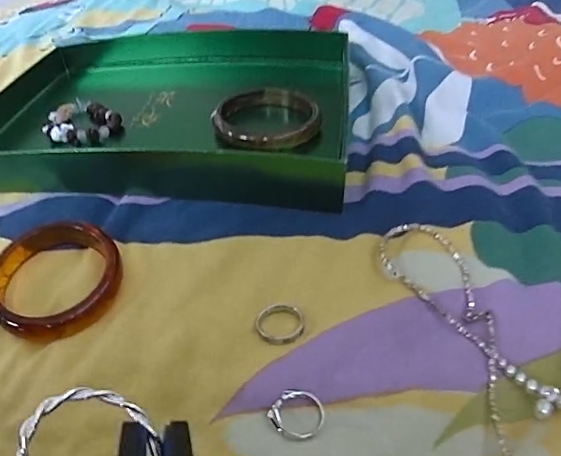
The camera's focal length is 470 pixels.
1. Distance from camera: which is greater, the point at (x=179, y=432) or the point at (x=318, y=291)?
the point at (x=318, y=291)
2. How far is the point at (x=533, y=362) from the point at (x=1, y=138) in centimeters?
41.9 centimeters
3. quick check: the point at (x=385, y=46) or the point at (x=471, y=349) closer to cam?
the point at (x=471, y=349)
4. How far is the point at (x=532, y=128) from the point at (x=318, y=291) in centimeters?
21.5 centimeters
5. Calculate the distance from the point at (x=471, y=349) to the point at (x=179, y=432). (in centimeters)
13.2 centimeters
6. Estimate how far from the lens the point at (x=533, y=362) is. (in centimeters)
17.5 centimeters
